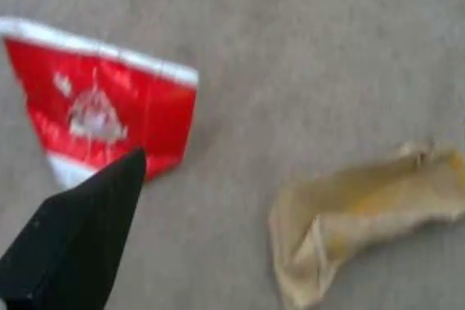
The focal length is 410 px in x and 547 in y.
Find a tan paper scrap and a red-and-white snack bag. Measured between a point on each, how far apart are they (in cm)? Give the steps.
Tan paper scrap: pixel (365, 213), depth ≈ 30.7 cm
Red-and-white snack bag: pixel (100, 102), depth ≈ 32.5 cm
Offset in the image plane ≈ 21.9 cm
Depth offset = 32.5 − 30.7 = 1.8 cm
Straight-line distance = √(offset in the image plane² + depth offset²) = √(21.9² + 1.8²) = 22.0 cm
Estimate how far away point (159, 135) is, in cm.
33.0
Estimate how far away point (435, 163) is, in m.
0.328
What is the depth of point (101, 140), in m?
0.337
